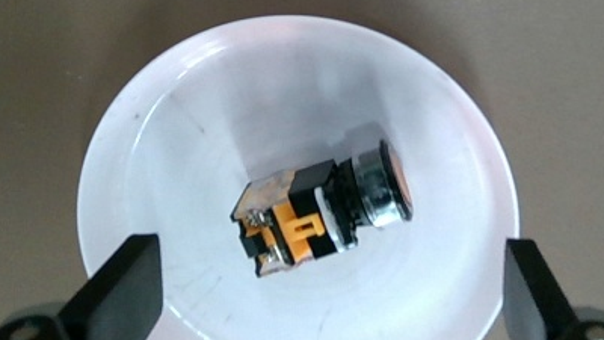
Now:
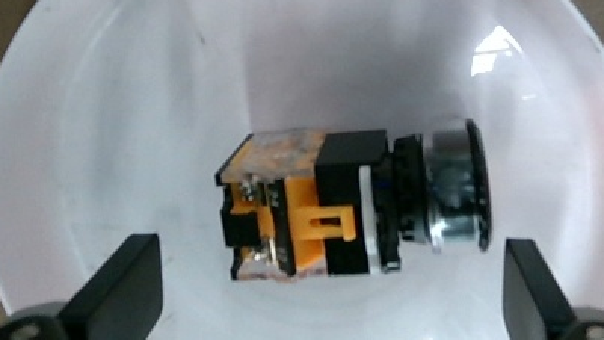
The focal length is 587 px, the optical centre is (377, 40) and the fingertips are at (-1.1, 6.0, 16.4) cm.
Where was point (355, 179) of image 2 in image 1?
[313, 197]
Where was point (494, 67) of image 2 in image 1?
[394, 99]
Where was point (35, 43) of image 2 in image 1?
[96, 162]
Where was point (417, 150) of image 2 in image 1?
[350, 168]
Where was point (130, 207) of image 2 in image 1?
[183, 251]
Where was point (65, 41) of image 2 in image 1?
[115, 155]
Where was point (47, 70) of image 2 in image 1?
[108, 176]
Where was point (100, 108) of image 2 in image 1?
[148, 190]
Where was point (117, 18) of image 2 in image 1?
[144, 131]
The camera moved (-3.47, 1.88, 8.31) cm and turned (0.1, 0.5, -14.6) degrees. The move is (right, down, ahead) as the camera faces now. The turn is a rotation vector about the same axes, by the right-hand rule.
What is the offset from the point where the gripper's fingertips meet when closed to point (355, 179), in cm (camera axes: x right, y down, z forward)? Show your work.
In image 1: (313, 197)
Lens distortion: small
With the camera's turn undone = (313, 197) rotated by (-0.1, -0.5, 14.6) degrees = (270, 176)
Shift in x = 270 - 355 = -85 px
Pixels from centre = 270 - 377 = -107 px
Depth = (focal length × move right - pixels from centre × move ahead) / shift = (587 × (-3.47) - (-107) × 8.31) / (-85) = (-2036.89 - (-889.17)) / (-85) = -1147.72 / (-85) = 13.5 cm
Right of the camera = (x - centre x) × depth / focal length = (355 - 377) × 13.5 / 587 = -0.5 cm
Down from the camera = (y - centre y) × depth / focal length = (179 - 40) × 13.5 / 587 = 3.2 cm
Offset = (right, down, depth) - fingertips = (-0.5, 3.2, 13.5) - (-1.1, 6.0, 16.4) = (0.6, -2.8, -2.9) cm
Would the fingertips close on that exact spot? no
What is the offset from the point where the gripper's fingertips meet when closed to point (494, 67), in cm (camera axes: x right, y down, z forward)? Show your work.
In image 1: (394, 99)
Lens distortion: small
With the camera's turn undone = (394, 99) rotated by (-0.1, -0.5, 14.6) degrees = (373, 102)
Shift in x = 373 - 494 = -121 px
Pixels from centre = 373 - 377 = -4 px
Depth = (focal length × move right - pixels from centre × move ahead) / shift = (587 × (-3.47) - (-4) × 8.31) / (-121) = (-2036.89 - (-33.24)) / (-121) = -2003.65 / (-121) = 16.6 cm
Right of the camera = (x - centre x) × depth / focal length = (494 - 377) × 16.6 / 587 = 3.3 cm
Down from the camera = (y - centre y) × depth / focal length = (67 - 40) × 16.6 / 587 = 0.8 cm
Offset = (right, down, depth) - fingertips = (3.3, 0.8, 16.6) - (-1.1, 6.0, 16.4) = (4.4, -5.2, 0.2) cm
Would the fingertips close on that exact spot? no
